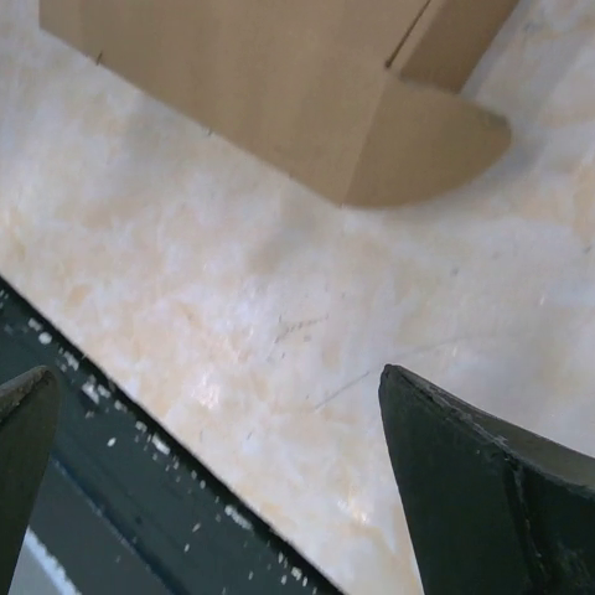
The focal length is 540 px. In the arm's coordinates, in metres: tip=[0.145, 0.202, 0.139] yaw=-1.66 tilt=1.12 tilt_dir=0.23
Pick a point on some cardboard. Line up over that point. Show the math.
Cardboard: at (322, 79)
Spot straight below the gripper: (367, 381)
Error right in the picture: about 0.007 m, after correcting for the viewing angle (in raw pixels, the point is left of the landing spot)
Error up in the picture: about 0.120 m
Picture right, in the arm's axes = (cos(yaw), sin(yaw)) = (cos(-1.66), sin(-1.66)) = (-0.089, -0.996)
Picture up, in the arm's axes = (-sin(yaw), cos(yaw)) = (0.996, -0.089)
Move = error right * picture right + error up * picture up = 0.007 * (-0.089, -0.996) + 0.120 * (0.996, -0.089) = (0.119, -0.018) m
Goal = tip + move = (0.145, 0.202) + (0.119, -0.018) = (0.264, 0.184) m
Length of the move = sqrt(0.119^2 + (-0.018)^2) = 0.120 m
Lined up already (within 0.02 m)? 0.120 >= 0.02, so no
